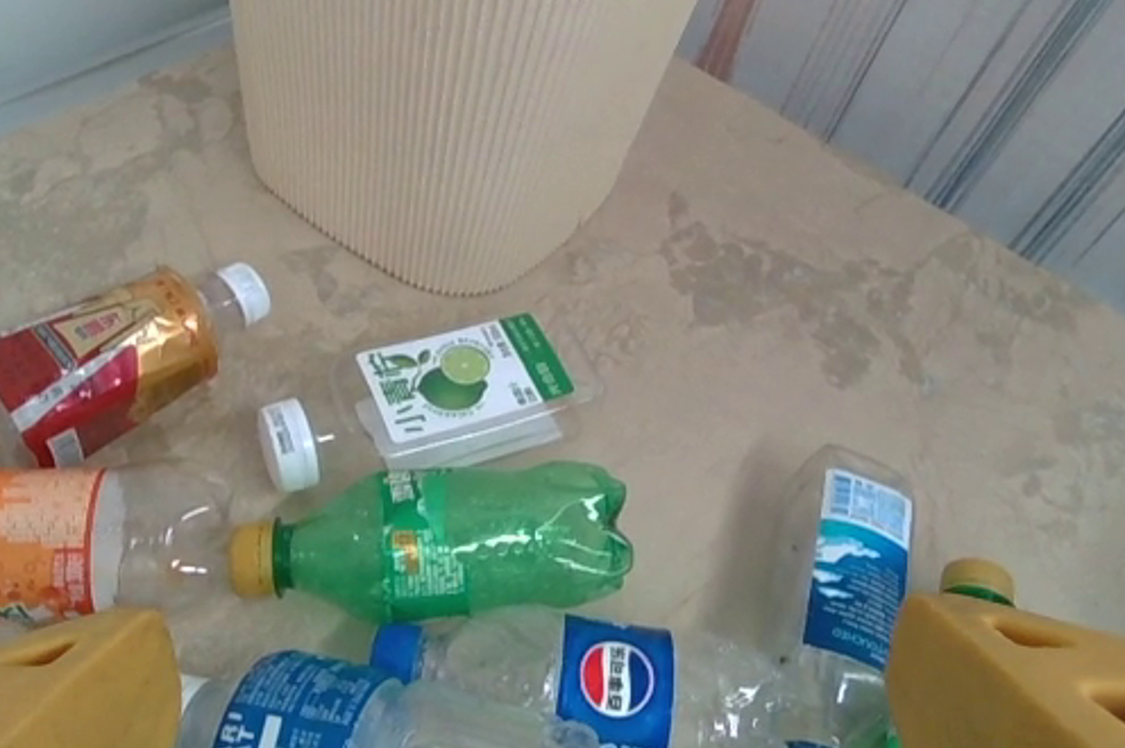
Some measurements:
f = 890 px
Give me a length estimate for the green bottle at <438, 542>. -> 15 cm.
Teleop here, how wide is the green bottle at <438, 542> so I can set the jaws? -> 6 cm.
I want to know how far the green bottle at <438, 542> is from the camera. -> 35 cm.
If I drew a straight line from the green bottle at <438, 542> to the white-capped bottle at <472, 395>, how long would it be? -> 8 cm.
